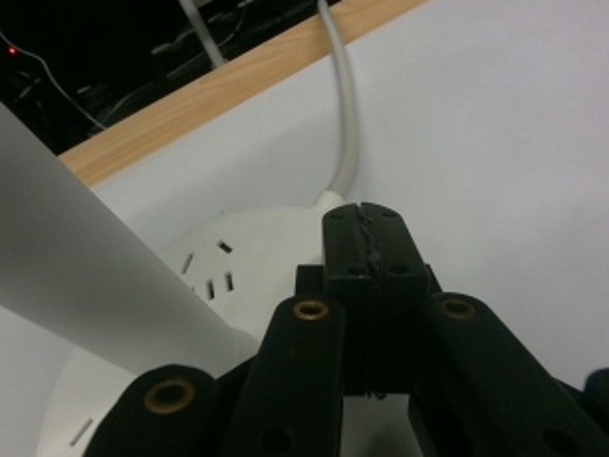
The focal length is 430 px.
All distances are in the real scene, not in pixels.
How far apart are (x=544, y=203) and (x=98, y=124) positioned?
1918 millimetres

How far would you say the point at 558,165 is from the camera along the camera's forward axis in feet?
0.509

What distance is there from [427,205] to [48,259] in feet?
0.433

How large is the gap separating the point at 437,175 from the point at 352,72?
0.094m

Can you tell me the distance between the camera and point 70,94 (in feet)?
5.676

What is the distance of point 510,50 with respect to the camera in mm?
202

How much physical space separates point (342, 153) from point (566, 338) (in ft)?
0.381

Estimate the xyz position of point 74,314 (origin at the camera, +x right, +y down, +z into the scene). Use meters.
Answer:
(-0.039, 0.015, 0.074)

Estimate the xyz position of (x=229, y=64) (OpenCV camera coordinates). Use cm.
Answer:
(-5.7, -12.5, 33.0)

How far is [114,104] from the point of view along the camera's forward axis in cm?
182.0

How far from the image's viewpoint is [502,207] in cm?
15.3

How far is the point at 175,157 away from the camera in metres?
0.243

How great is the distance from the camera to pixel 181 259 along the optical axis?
149 millimetres

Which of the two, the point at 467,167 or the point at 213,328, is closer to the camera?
the point at 213,328

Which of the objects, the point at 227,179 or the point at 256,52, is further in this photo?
the point at 256,52

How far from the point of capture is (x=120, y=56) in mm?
1665

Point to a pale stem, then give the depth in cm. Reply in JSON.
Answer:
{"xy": [24, 235], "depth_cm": 6.2}

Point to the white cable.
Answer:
(346, 108)

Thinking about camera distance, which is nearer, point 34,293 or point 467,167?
point 34,293
